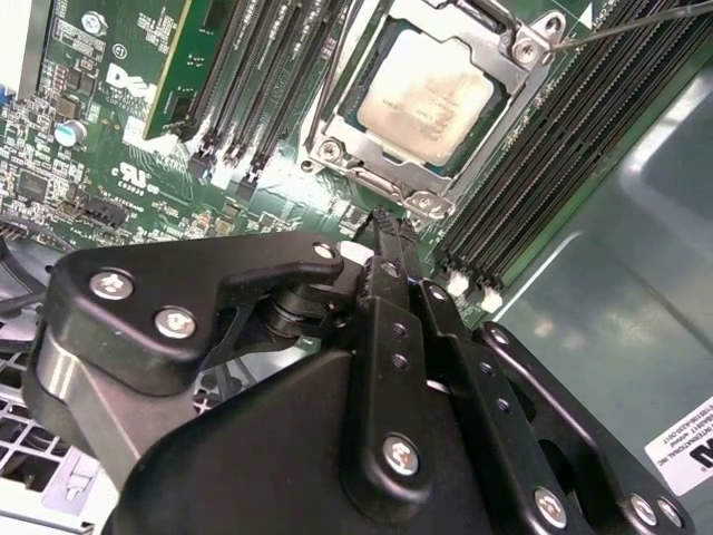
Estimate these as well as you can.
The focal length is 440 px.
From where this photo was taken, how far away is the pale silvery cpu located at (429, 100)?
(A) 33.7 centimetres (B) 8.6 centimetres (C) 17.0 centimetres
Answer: C
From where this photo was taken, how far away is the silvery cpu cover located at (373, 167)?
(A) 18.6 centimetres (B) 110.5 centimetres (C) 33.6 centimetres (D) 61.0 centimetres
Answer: A
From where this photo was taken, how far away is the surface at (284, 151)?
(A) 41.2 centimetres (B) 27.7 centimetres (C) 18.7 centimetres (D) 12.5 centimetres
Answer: C
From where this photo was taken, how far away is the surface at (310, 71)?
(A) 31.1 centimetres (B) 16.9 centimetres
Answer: B
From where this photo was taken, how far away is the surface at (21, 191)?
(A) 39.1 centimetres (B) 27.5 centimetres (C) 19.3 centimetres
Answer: C
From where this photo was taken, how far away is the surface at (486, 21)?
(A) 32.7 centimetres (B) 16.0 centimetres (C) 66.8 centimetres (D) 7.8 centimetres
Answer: B
